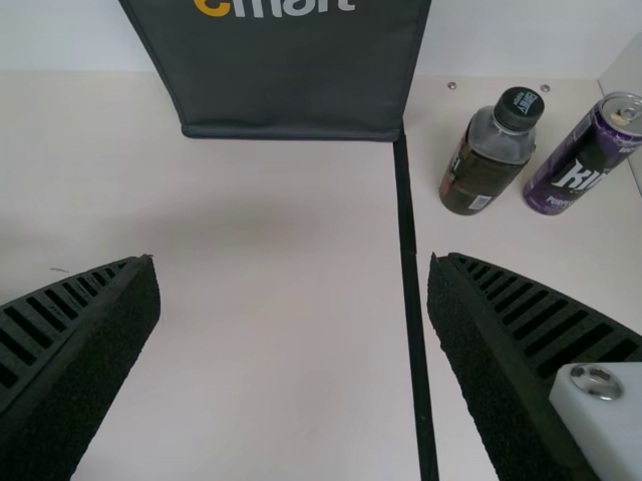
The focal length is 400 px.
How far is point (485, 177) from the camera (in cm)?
41.3
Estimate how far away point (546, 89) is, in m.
0.59
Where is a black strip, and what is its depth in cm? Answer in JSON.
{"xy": [411, 320], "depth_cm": 43.8}
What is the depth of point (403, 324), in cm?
43.7
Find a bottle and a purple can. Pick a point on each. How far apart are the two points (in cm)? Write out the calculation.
Bottle: at (496, 147), depth ≈ 38.2 cm
Purple can: at (607, 135), depth ≈ 36.8 cm
Difference across the image ≈ 10.0 cm
Depth difference = 38.2 − 36.8 = 1.4 cm
Total distance = √(difference across the image² + depth difference²) = √(10.0² + 1.4²) = 10.1 cm
